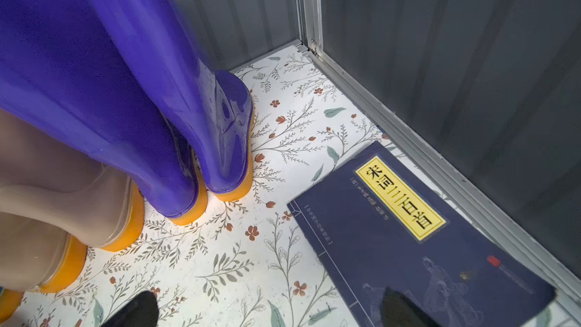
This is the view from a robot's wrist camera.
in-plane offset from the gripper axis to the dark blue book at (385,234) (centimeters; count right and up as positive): (11, -7)
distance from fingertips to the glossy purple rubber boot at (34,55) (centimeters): 18
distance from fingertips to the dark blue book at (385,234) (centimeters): 18
